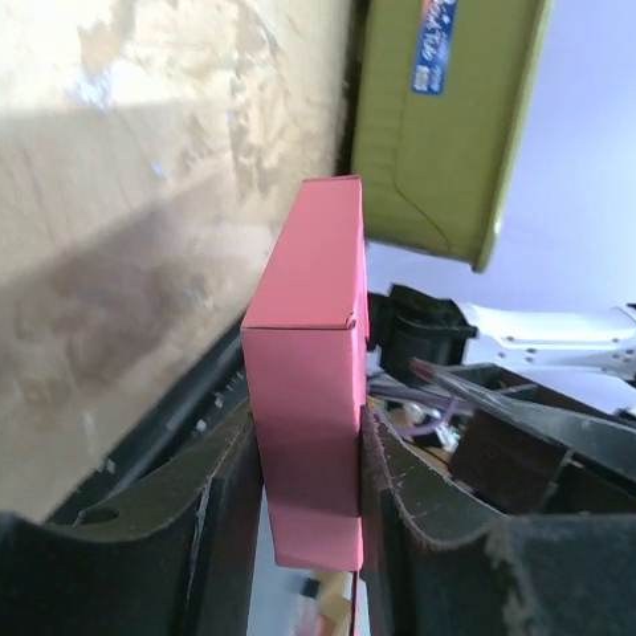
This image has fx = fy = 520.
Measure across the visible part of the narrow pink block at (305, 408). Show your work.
Actual size ~ 13.3 cm
Edges: (305, 182), (305, 567)
Size in pixels = 567 - 182 = 385 px
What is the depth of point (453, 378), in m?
0.213
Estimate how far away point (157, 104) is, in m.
0.205
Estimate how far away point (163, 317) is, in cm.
24.3
